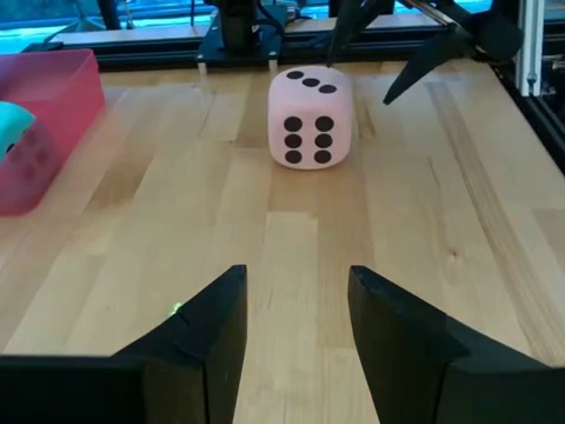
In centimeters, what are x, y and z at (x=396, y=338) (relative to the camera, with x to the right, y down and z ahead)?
(2.2, 2.5, 7.7)

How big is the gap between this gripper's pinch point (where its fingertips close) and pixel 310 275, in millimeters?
202

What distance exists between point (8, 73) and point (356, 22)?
46.4 centimetres

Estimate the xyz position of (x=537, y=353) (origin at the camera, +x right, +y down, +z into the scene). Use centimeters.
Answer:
(16.5, 9.2, 25.5)

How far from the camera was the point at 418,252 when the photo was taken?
0.318 meters

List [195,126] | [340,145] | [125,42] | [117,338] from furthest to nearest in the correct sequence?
[125,42], [195,126], [340,145], [117,338]

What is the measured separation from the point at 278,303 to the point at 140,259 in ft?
0.419

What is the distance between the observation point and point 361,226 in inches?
13.38

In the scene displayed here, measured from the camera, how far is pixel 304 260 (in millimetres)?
319

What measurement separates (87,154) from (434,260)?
38.2 cm

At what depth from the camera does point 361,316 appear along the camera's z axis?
0.094 meters

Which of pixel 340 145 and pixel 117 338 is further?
pixel 340 145

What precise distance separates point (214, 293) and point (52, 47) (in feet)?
2.221

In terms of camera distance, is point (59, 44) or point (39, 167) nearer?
point (39, 167)

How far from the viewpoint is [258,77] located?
0.527 m

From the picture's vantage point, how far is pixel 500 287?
0.293 metres

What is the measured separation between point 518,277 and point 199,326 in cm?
30.3

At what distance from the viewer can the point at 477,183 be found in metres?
0.371

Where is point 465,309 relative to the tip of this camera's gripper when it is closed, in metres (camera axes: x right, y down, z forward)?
(0.128, 0.050, 0.171)

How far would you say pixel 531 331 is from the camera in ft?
0.881

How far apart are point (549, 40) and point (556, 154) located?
202 mm

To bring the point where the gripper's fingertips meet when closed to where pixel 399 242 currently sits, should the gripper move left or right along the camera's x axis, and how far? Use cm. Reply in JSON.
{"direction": "right", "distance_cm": 9.5}

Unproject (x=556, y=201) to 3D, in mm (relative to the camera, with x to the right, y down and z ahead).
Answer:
(242, -9, 351)

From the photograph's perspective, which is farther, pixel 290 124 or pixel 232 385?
pixel 290 124

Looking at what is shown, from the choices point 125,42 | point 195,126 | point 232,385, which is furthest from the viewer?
point 125,42

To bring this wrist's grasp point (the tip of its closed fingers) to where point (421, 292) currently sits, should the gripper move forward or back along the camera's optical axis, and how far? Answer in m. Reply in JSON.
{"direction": "forward", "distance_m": 0.181}

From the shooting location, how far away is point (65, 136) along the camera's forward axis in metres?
0.416
